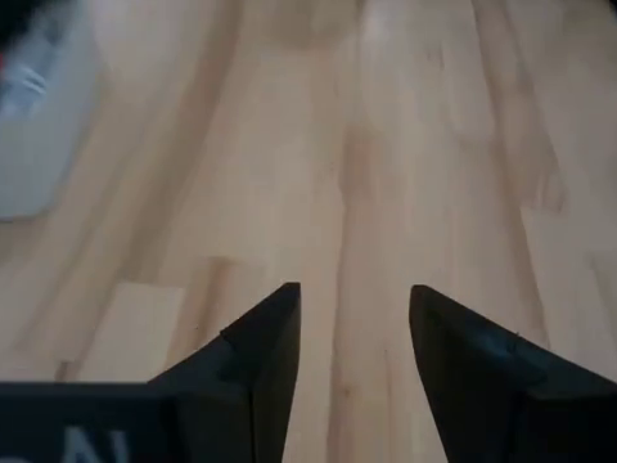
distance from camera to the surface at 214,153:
0.329 meters
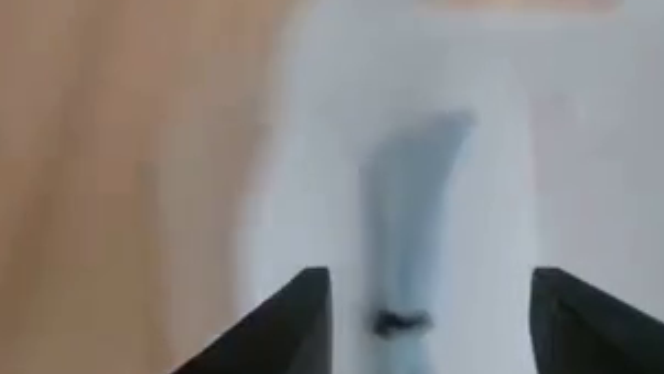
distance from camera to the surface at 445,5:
0.218 meters
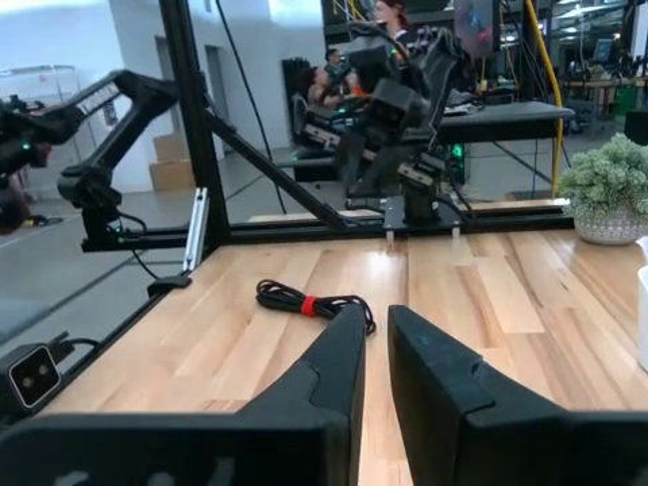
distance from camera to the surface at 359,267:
0.608 meters
